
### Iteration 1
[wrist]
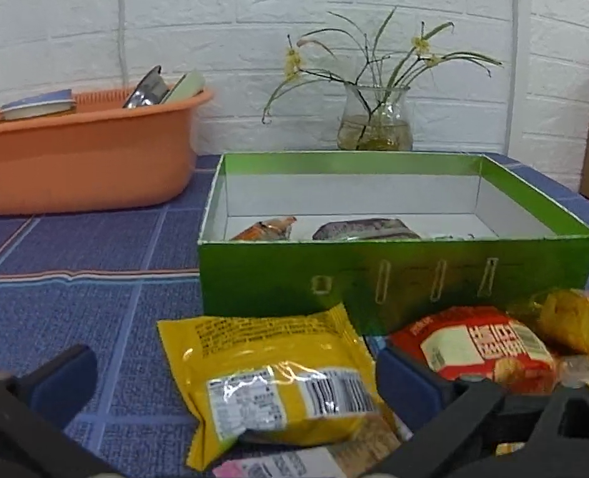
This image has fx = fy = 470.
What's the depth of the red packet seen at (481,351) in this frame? 23.0 cm.
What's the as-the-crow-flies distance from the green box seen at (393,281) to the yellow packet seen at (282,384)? 10.2 cm.
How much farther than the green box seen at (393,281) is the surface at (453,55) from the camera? 29.9 cm.

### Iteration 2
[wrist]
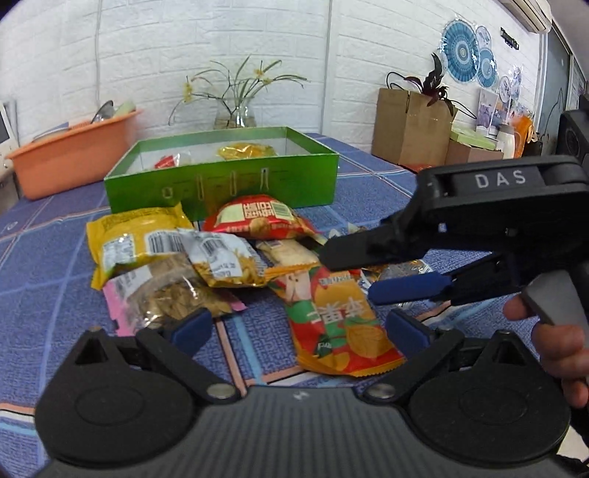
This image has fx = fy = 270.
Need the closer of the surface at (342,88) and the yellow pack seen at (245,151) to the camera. The yellow pack seen at (245,151).
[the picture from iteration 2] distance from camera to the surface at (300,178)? 31.9 cm.
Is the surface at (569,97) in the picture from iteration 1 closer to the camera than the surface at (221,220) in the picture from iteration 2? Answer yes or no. No.

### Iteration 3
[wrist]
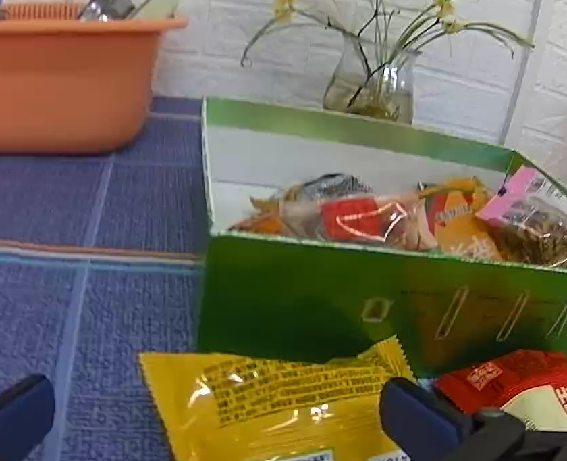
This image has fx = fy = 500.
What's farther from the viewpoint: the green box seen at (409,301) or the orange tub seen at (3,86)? The orange tub.
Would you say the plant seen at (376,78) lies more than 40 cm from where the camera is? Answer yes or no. Yes.
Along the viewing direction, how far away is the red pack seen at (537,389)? 18.9 cm.
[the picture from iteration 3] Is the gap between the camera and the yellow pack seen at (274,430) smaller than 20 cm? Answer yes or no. Yes.

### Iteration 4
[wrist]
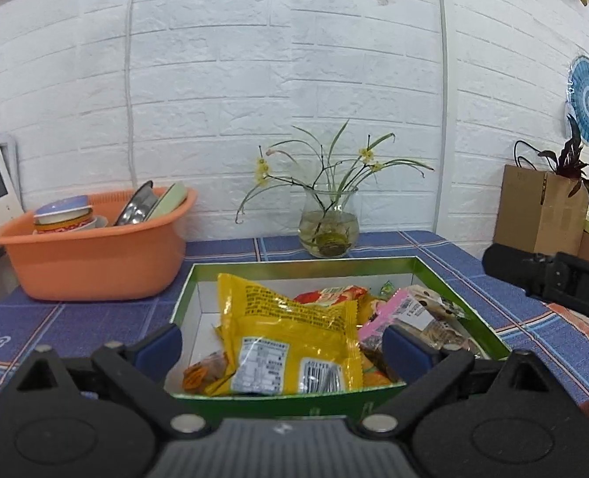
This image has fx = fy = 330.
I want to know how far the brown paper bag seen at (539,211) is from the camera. 60.5 cm.
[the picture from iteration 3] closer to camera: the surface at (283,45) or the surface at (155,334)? The surface at (155,334).
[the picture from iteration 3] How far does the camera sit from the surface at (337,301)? 20.0 cm.
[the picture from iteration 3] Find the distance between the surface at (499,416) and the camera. 9.1 cm.
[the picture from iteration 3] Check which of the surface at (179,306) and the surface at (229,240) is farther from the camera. The surface at (179,306).
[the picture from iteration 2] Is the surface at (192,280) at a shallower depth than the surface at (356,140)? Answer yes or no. Yes.
